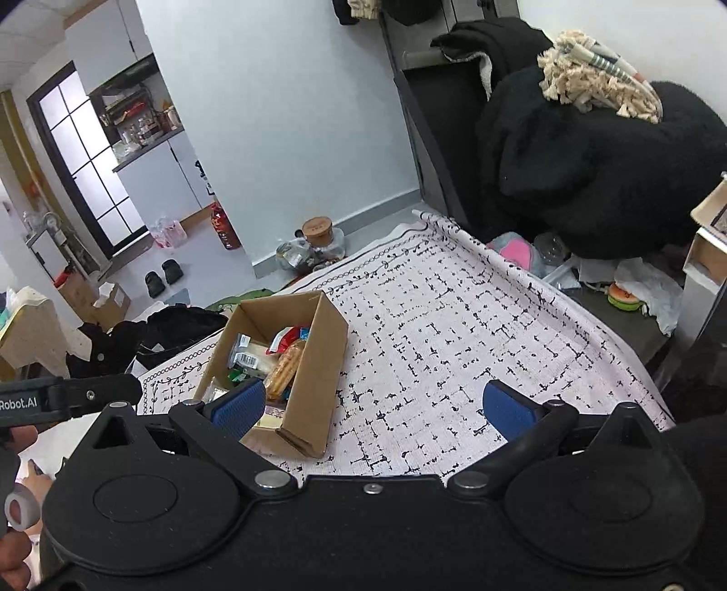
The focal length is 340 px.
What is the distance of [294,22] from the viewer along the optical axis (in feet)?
3.199

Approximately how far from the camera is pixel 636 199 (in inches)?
12.41

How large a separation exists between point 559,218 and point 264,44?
1.254 meters

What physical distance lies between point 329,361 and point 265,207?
1.191 metres

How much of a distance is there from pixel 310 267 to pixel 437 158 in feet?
3.325

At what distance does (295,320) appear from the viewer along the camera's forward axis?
0.490m

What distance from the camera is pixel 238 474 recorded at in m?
0.056

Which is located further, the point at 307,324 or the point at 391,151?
the point at 391,151

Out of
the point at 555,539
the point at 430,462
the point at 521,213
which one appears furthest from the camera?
the point at 521,213

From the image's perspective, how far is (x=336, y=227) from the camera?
1.578 metres

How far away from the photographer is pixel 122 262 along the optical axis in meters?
2.386

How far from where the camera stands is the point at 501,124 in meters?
0.419

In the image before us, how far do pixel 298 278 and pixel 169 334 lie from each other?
598mm

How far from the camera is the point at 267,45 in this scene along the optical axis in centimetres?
100.3

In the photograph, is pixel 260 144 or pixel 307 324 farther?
pixel 260 144

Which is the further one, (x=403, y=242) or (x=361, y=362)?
(x=403, y=242)

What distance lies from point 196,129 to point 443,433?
1.361m

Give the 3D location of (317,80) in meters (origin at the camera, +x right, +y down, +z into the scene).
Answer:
(-0.230, -0.895, 1.175)

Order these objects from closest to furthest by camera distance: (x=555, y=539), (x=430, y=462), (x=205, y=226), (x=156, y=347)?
(x=555, y=539) < (x=430, y=462) < (x=156, y=347) < (x=205, y=226)

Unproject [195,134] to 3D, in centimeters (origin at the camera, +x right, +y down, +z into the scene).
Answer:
(-71.5, -65.6, 111.0)

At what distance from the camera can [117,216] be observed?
2.433 m

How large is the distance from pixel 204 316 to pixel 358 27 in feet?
4.430

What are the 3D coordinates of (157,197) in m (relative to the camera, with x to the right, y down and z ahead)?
(-1.646, -0.769, 2.124)
